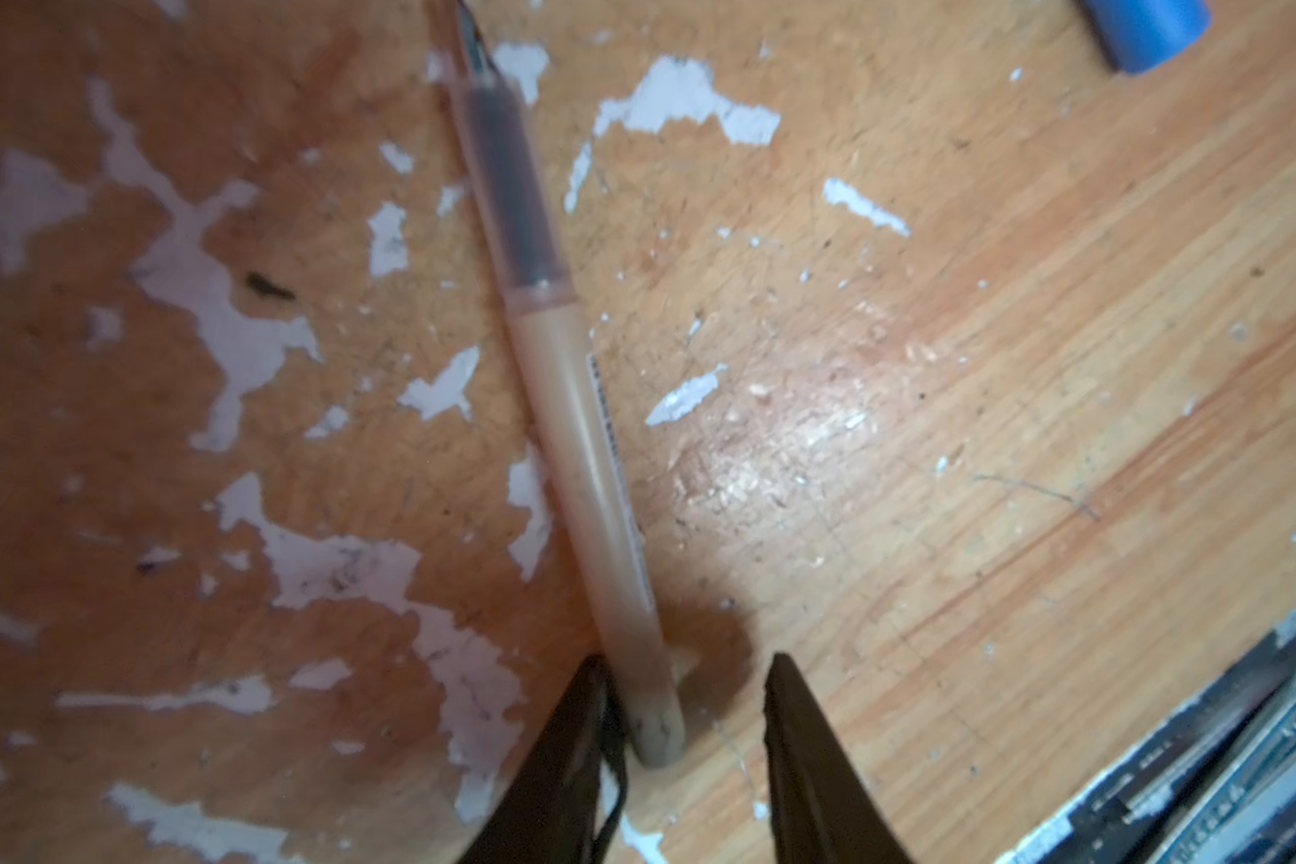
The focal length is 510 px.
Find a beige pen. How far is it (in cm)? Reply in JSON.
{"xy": [572, 394], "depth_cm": 8.1}
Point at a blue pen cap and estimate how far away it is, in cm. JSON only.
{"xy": [1139, 8], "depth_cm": 9.1}
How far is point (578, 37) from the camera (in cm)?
8.1
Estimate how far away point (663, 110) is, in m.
0.09
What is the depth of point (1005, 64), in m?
0.10
